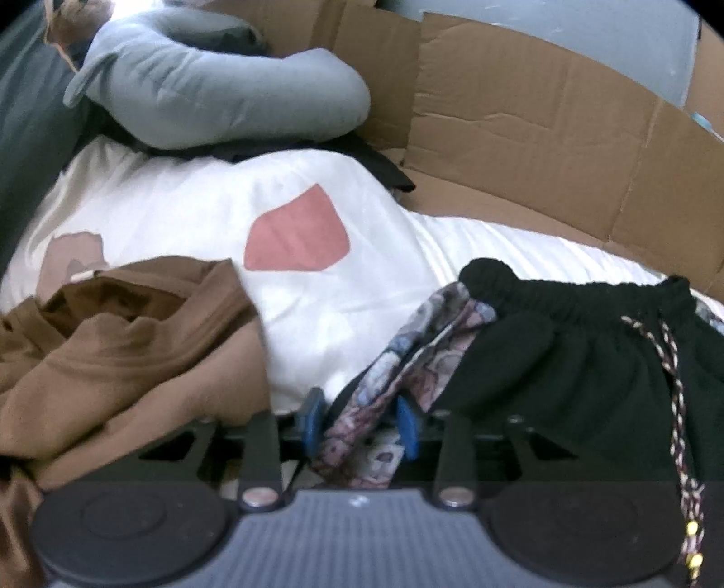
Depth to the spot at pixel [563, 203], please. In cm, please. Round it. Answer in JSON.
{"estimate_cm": 34}
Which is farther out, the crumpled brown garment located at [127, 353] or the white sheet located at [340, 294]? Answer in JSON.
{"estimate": "white sheet"}
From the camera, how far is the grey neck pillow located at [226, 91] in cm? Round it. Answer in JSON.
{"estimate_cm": 18}
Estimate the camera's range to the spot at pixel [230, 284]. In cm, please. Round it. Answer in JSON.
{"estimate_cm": 17}
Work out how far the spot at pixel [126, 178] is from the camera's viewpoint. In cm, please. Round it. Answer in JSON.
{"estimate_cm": 20}
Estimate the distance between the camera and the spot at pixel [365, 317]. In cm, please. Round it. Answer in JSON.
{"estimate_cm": 19}
